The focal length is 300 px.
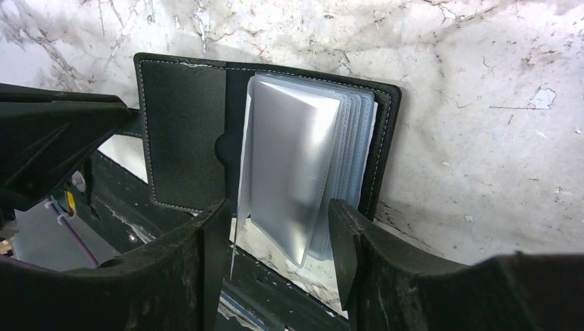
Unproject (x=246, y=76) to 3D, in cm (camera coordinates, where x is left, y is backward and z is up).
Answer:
(2.6, -16.1, 4.9)

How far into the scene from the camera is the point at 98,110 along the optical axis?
18.8 cm

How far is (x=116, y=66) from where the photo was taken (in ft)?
0.834

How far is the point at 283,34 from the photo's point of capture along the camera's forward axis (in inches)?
6.38

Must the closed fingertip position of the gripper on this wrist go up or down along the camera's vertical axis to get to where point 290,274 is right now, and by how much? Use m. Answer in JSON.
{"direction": "down", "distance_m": 0.060}

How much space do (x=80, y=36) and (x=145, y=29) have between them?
0.100 meters

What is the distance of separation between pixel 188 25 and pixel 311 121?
4.73 inches

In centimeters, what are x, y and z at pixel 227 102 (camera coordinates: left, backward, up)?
(3.8, -16.8, 3.7)

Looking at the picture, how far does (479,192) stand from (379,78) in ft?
0.229

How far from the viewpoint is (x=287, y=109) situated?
0.148 metres

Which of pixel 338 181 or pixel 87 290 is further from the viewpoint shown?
pixel 338 181

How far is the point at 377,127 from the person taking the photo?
0.456 feet

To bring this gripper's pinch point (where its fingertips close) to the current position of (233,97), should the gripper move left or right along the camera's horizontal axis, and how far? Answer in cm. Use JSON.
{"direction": "left", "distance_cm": 2.7}

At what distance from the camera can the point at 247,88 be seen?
0.162 metres

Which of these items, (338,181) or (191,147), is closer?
(338,181)

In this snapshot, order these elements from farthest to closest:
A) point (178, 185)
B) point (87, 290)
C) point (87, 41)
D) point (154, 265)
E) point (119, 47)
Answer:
point (87, 41)
point (119, 47)
point (178, 185)
point (154, 265)
point (87, 290)

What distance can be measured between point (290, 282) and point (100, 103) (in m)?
0.179

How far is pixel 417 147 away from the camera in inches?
5.61

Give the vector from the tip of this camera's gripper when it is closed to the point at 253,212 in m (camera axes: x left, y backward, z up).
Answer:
(0.019, -0.039, -0.010)

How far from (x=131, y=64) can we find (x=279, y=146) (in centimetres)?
16.8

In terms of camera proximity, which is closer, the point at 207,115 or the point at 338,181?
the point at 338,181

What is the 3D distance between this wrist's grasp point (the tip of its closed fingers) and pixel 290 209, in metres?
0.018

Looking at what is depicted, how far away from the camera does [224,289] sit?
27.1 cm

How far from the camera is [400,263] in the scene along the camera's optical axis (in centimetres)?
7.0

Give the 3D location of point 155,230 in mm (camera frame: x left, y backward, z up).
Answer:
(143, -304, -65)

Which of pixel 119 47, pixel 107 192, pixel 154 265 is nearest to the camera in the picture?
pixel 154 265

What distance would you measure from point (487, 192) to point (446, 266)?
8.4cm
